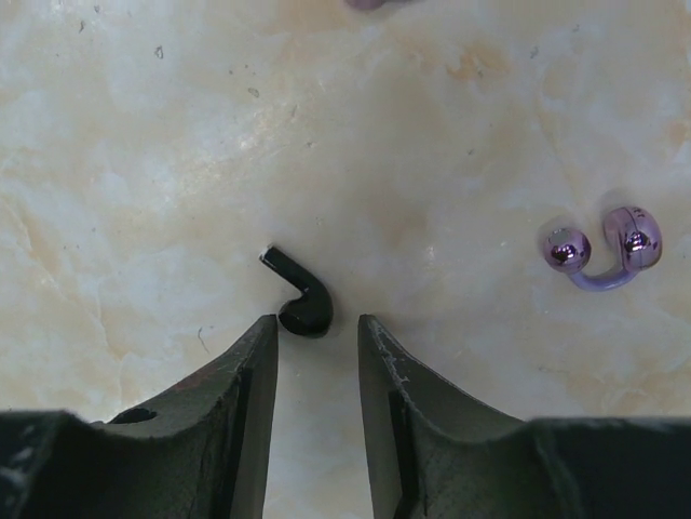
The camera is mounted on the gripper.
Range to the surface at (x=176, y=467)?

Approx. 5 centimetres.

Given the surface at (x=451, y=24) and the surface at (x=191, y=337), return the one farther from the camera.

The surface at (x=191, y=337).

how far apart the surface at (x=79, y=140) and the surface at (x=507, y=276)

Approx. 14 centimetres.

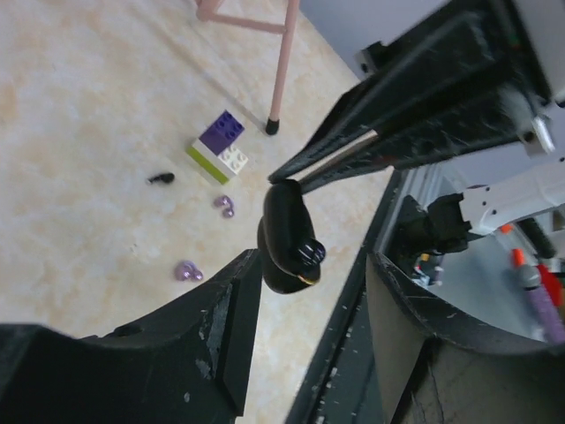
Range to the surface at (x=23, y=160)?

Approx. 39 centimetres.

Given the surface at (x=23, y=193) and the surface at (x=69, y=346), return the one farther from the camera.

The surface at (x=23, y=193).

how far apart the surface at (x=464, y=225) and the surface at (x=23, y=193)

Approx. 55 centimetres.

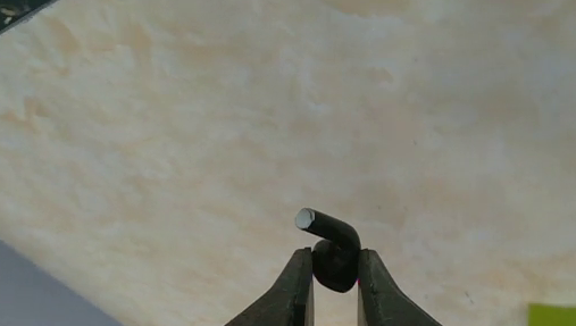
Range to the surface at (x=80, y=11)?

Approx. 21 centimetres.

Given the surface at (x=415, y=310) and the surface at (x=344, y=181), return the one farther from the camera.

The surface at (x=344, y=181).

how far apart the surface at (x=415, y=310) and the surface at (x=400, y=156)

Approx. 12 centimetres.

